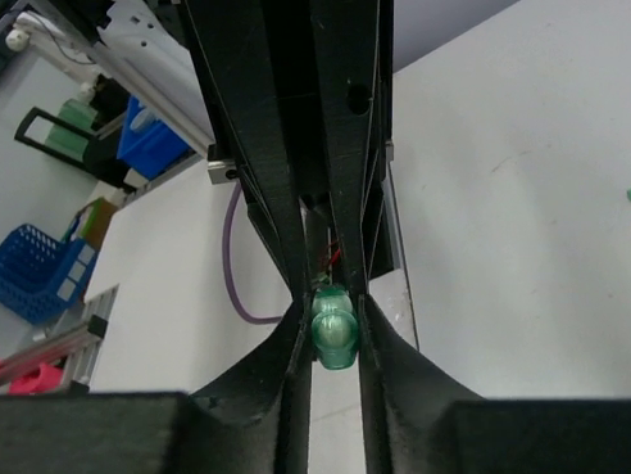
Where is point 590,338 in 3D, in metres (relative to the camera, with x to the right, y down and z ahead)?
(0.206, 0.076, 0.367)

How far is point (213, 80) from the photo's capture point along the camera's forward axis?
6.06 inches

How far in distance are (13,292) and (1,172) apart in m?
0.66

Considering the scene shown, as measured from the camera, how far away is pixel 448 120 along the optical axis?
1.956 feet

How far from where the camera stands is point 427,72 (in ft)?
2.20

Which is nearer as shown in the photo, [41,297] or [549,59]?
[549,59]

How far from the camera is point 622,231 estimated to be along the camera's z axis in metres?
0.40

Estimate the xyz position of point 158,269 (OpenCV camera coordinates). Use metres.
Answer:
(-0.249, 0.051, 0.815)

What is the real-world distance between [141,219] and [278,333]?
2.967 feet

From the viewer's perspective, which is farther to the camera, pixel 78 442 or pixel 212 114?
pixel 212 114

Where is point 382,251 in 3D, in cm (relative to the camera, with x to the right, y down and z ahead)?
(7.1, 1.5, 53.1)

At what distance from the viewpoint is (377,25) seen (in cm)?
14.9

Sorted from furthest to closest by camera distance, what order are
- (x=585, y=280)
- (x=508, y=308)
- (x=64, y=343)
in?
(x=64, y=343)
(x=508, y=308)
(x=585, y=280)

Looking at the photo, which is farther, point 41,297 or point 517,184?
point 41,297

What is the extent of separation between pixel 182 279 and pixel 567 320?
0.54m

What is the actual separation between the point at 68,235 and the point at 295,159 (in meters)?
2.74

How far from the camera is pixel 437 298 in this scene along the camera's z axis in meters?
0.47

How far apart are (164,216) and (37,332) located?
1965mm

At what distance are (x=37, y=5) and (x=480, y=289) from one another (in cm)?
46.4

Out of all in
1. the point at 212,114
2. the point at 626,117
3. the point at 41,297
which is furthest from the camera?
the point at 41,297

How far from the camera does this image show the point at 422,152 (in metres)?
0.59

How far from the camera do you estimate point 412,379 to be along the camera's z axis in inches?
3.30

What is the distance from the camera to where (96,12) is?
45.3cm
